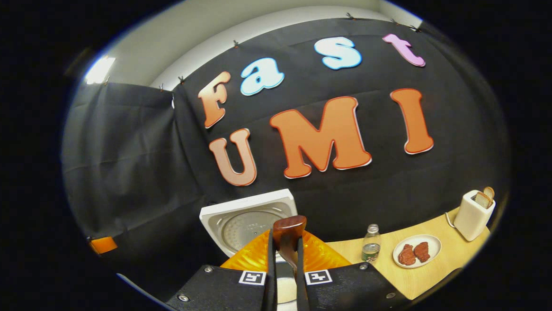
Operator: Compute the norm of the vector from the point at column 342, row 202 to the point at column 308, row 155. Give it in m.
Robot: 0.274 m.
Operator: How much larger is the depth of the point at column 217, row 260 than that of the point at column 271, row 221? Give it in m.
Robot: 0.355 m.
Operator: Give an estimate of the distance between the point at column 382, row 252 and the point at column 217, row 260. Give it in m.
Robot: 0.938 m.
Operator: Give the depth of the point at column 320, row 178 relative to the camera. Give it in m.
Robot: 0.605 m.
